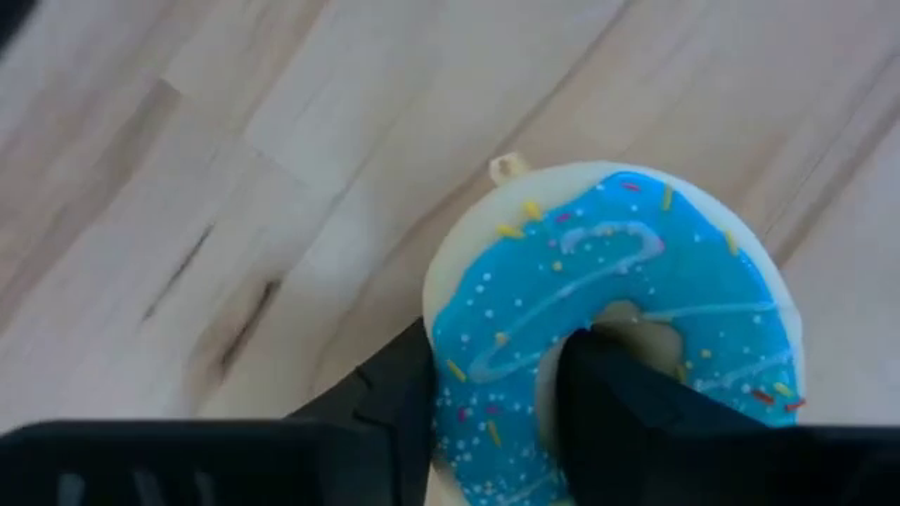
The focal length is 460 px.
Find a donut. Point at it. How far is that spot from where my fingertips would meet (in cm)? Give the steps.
Where the fingertips would meet: pixel (495, 337), depth ≈ 11.0 cm
Donut: pixel (595, 234), depth ≈ 8.0 cm
Ahead = object depth − fingertip depth = 8.0 − 11.0 = -3.0 cm
Right of the fingertips ≈ 1.5 cm
Down from the fingertips ≈ -2.3 cm
Distance = √(ahead² + right² + down²) = √((-3.0)² + 1.5² + (-2.3)²) = 4.1 cm
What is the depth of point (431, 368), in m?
0.085
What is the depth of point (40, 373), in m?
0.107
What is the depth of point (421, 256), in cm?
10.9
